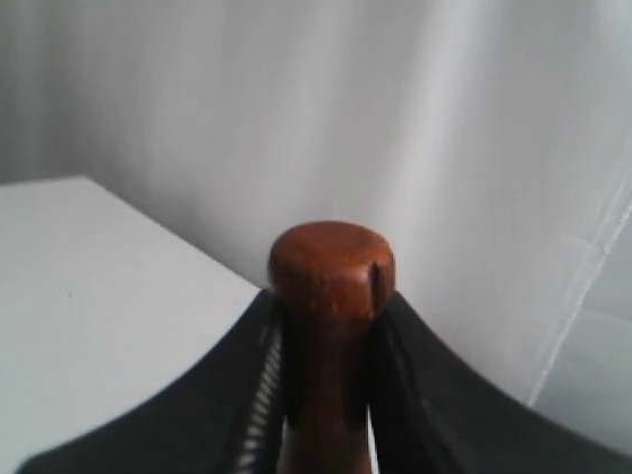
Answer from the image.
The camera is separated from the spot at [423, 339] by 0.093m.
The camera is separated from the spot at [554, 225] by 0.581m.
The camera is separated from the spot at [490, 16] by 0.565m.
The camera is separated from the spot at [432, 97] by 0.618m.
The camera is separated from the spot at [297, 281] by 0.105m.
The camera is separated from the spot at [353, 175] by 0.699m.
